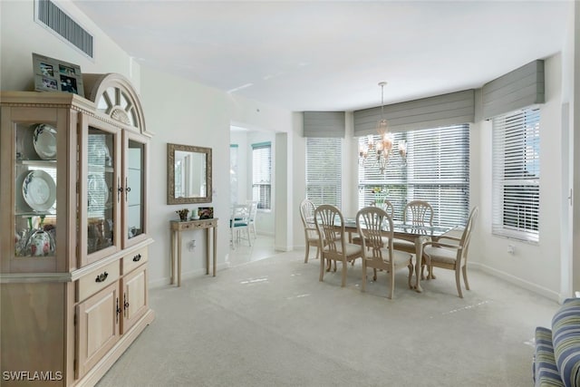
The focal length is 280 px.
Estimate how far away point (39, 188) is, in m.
1.778
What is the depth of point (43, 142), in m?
1.812
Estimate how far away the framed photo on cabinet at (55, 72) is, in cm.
188.0
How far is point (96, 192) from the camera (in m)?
2.086
